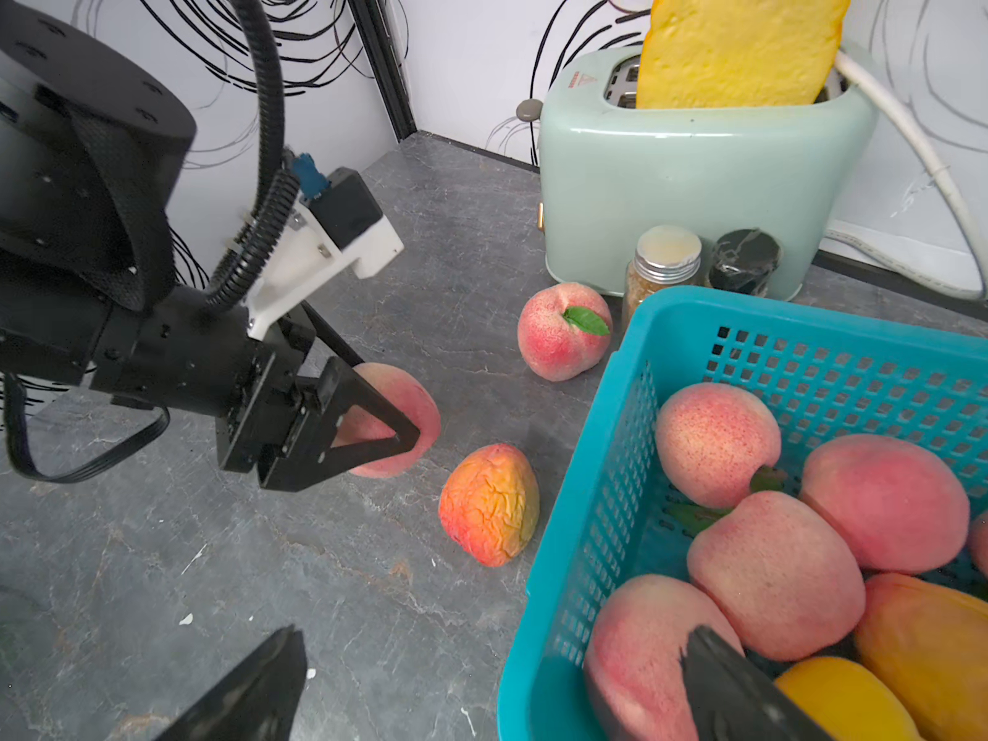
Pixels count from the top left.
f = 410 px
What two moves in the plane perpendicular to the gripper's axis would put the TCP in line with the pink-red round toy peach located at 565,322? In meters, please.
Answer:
0.054 m to the right, then 0.028 m down
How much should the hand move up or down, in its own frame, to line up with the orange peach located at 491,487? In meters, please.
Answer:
0.094 m down
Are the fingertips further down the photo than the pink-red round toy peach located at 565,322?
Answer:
yes
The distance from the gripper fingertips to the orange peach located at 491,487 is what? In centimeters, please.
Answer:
17.1 cm
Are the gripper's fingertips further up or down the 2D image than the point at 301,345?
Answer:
down
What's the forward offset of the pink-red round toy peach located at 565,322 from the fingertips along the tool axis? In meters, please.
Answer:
0.246 m
